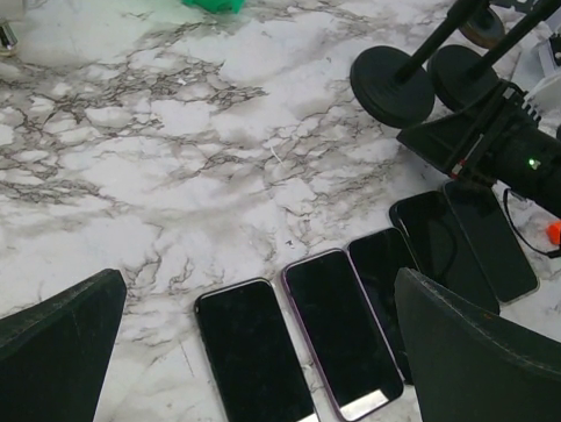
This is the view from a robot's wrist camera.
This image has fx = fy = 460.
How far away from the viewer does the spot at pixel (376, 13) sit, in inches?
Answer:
roughly 24.0 in
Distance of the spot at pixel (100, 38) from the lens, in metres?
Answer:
roughly 0.447 m
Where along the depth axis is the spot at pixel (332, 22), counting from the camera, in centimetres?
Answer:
roughly 57.3 cm
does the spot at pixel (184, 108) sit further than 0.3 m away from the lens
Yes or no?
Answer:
yes
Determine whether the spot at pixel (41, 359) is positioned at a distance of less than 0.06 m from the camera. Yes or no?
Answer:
no
